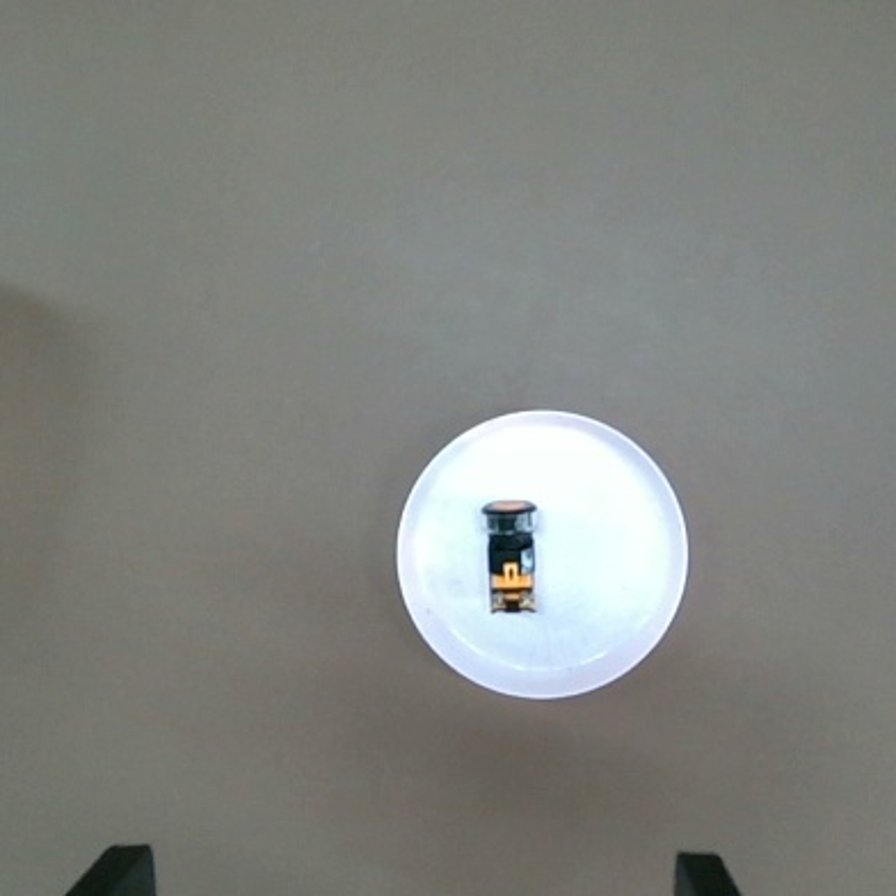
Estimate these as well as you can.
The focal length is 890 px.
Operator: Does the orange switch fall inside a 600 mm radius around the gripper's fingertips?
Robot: Yes
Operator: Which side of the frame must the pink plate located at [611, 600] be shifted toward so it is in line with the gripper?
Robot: Left
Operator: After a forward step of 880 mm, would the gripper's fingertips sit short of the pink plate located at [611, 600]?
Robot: No
